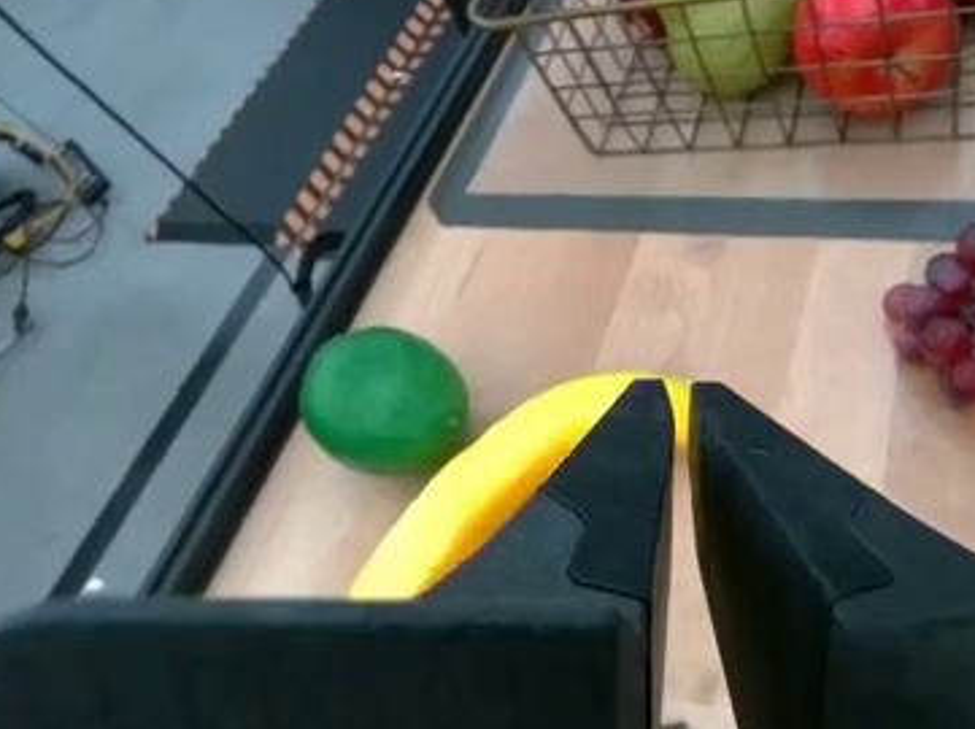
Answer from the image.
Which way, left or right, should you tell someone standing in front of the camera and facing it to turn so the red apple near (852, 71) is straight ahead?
left
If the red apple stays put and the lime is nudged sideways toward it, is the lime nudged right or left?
right
